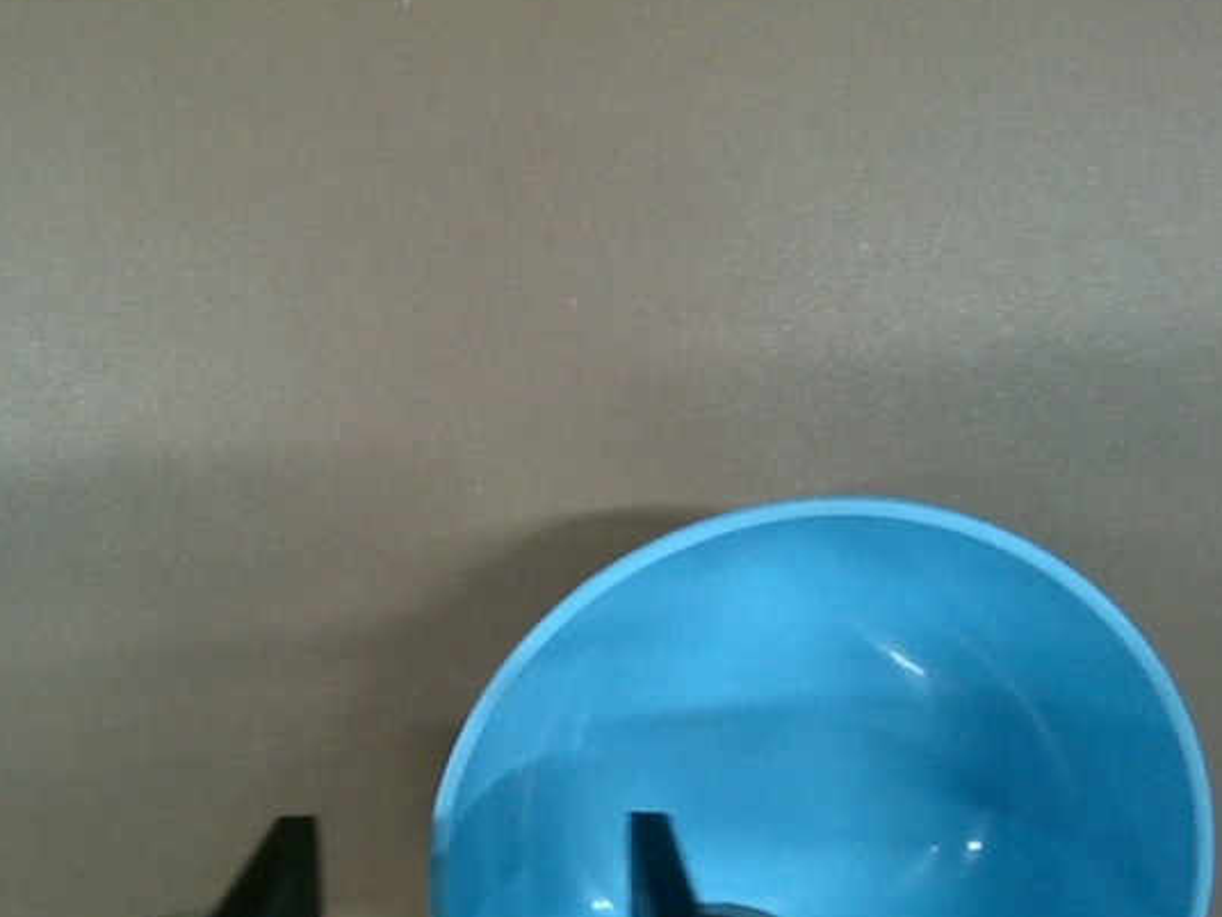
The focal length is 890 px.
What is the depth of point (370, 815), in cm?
20.0
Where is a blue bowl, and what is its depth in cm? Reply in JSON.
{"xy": [865, 719], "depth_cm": 19.0}
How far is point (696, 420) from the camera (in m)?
0.19
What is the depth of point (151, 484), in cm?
19.0
